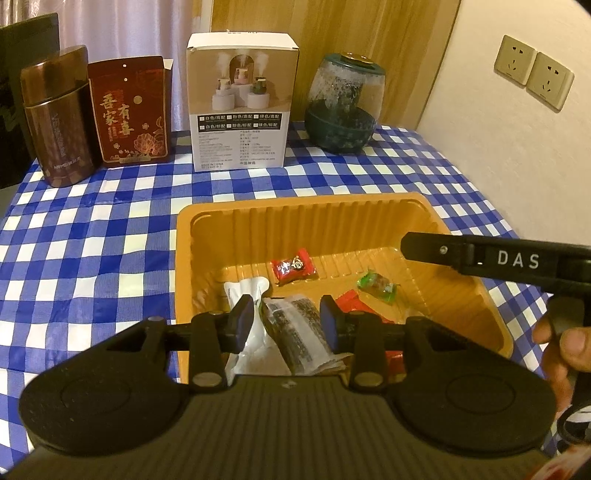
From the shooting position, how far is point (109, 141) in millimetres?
319

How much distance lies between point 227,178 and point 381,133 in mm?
372

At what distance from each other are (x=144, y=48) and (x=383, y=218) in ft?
4.02

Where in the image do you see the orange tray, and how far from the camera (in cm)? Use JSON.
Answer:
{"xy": [477, 295], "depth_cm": 21.8}

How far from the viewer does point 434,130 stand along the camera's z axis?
1.864ft

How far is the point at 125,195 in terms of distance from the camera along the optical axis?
0.32 metres

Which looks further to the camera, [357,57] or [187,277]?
[357,57]

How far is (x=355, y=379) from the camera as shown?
6.0 cm

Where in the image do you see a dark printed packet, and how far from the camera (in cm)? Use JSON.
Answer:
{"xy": [296, 328], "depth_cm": 20.7}

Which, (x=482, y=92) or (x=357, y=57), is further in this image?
(x=482, y=92)

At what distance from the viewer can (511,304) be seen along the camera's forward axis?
288 millimetres

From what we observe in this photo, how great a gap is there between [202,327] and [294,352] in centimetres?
12.2

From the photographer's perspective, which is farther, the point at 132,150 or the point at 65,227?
the point at 132,150

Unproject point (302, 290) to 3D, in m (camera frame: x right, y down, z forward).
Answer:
(0.014, 0.057, 0.272)

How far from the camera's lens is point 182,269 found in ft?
0.64

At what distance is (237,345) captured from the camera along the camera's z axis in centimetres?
9.2

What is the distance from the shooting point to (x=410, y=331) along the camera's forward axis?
8.4 cm

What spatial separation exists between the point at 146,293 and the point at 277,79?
28.3cm

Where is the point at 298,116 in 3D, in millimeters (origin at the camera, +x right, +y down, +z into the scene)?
(19, -223, 490)
